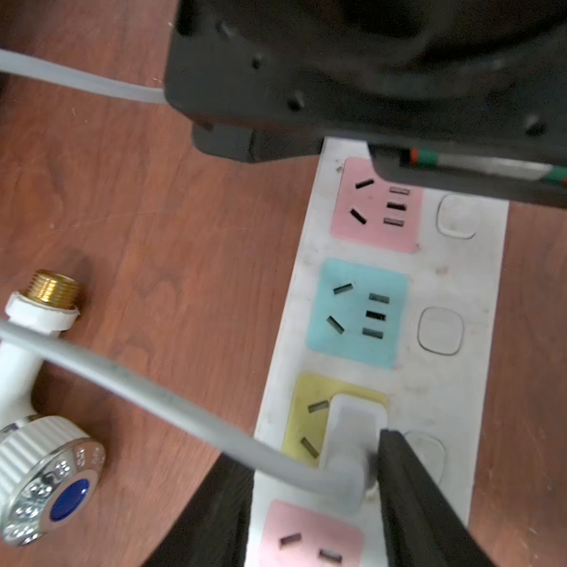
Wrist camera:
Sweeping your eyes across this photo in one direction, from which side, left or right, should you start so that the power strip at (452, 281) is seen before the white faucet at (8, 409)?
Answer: right
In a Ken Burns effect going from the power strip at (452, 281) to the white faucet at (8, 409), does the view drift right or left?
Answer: left
